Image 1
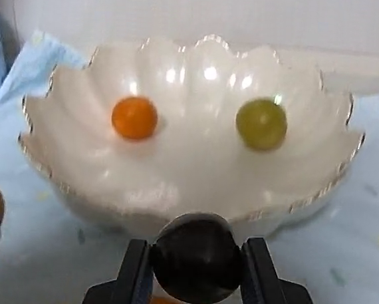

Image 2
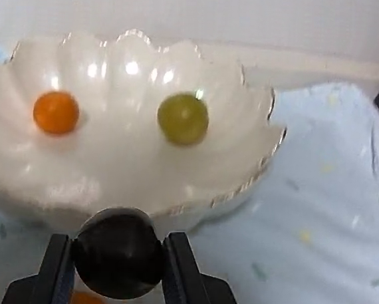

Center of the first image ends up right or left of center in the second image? Left
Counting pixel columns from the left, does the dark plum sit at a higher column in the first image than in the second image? Yes
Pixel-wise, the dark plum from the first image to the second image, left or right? Left
